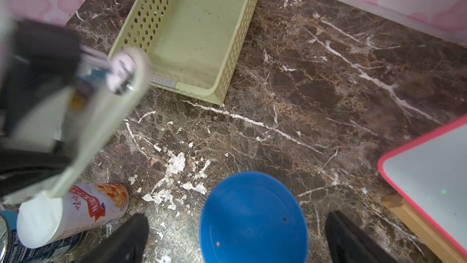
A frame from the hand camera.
on the wrist cam picture how far up or down is the blue-capped pencil tube seen at (254, 227) from where the fingers aim
Answer: Just 1.9 cm down.
How far do the arm's fingertips sit from the wooden block seen at (418, 227)?
Answer: roughly 26.0 cm
In the gripper frame, where vertically is the light-green basket seen at (201, 33) compared with the gripper's line of pointing?
Answer: Looks like 6.2 cm up.
side-to-side offset of the light-green basket seen at (201, 33) from fingertips
Answer: 7.6 cm to the left to line up with the light-green basket seen at (201, 33).
Tell me whether the blue-capped pencil tube seen at (254, 227) is left or right of the end effector.
Answer: Easy: right.
Along the gripper's pointing direction, how far is the fingertip plane from the blue-capped pencil tube seen at (254, 227)?
Answer: Close to 1.2 cm.
Along the approach direction, how far must the gripper still advance to reach the light-green basket seen at (201, 33)?
Answer: The light-green basket seen at (201, 33): 38.1 cm.
